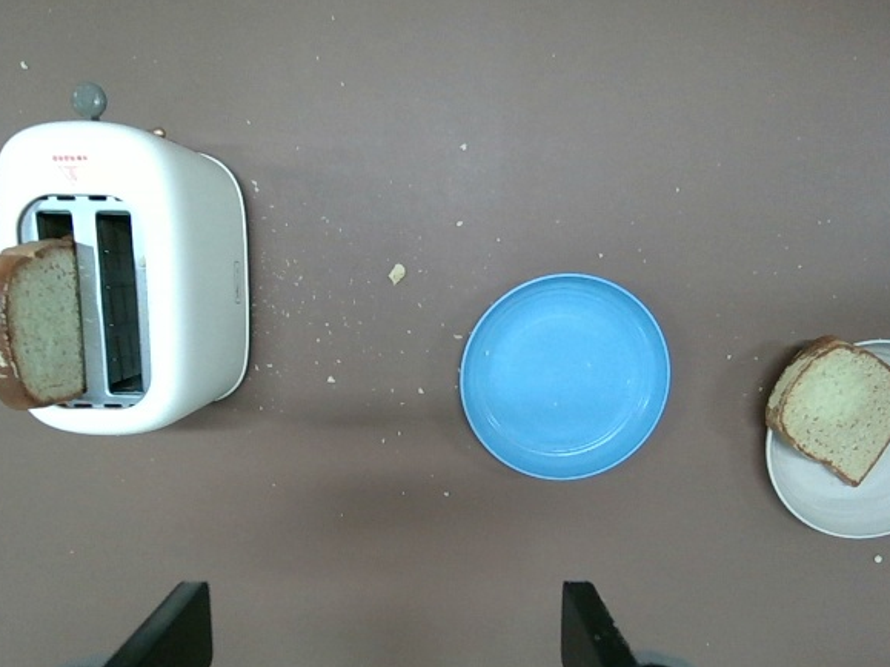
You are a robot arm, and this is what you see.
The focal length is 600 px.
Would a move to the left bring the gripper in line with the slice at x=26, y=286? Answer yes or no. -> Yes.
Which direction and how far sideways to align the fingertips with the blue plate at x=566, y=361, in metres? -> Right: 0.145 m.
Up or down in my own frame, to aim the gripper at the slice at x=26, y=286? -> Up.
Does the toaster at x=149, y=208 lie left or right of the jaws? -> Left.
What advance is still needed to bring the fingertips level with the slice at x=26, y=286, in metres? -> About 0.208 m.
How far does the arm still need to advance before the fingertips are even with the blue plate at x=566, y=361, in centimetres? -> About 41.7 cm.
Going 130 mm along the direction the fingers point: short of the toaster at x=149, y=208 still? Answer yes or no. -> Yes.
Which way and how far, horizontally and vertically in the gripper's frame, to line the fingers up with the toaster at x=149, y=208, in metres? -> Left: 0.179 m, then up: 0.151 m.
